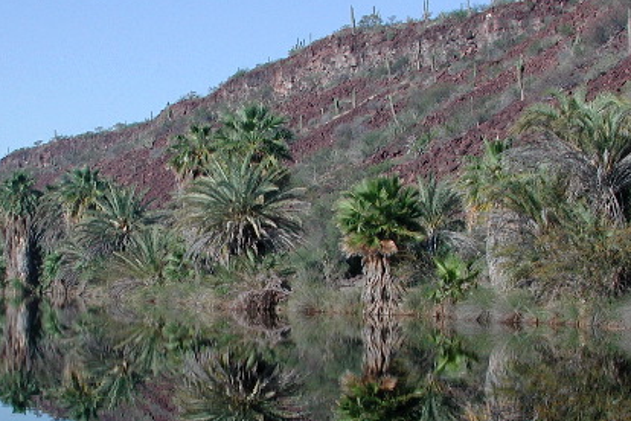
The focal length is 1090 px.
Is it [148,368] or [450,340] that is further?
[450,340]

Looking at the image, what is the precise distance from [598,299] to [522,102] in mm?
33866

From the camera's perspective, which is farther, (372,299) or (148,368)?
(372,299)

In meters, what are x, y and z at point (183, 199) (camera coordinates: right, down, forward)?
(-5.48, -0.47, 45.18)

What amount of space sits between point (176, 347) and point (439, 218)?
1470 centimetres

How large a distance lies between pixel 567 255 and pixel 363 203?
8007 mm

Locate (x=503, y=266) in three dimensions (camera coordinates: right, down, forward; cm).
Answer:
(593, 175, 3467)

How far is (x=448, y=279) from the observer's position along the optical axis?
39.0 metres

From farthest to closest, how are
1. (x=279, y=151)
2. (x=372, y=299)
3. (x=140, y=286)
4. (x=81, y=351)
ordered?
1. (x=140, y=286)
2. (x=279, y=151)
3. (x=372, y=299)
4. (x=81, y=351)

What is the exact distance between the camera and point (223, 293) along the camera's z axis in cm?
4724

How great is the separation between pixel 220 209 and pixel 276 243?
9.69 feet

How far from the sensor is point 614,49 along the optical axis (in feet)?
220

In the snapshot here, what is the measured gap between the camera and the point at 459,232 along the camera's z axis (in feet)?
141

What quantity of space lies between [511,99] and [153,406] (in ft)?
171

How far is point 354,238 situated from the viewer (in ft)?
123

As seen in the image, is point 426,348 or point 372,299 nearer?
point 426,348

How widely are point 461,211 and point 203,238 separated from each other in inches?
415

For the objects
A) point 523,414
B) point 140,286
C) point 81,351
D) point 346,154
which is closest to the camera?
point 523,414

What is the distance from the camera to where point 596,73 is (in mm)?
61471

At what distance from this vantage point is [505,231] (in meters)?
34.9

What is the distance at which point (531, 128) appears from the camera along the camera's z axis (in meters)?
35.5

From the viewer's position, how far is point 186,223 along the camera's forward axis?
4463 cm

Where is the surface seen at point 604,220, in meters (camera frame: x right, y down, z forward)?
(8.54, 0.29, 32.63)
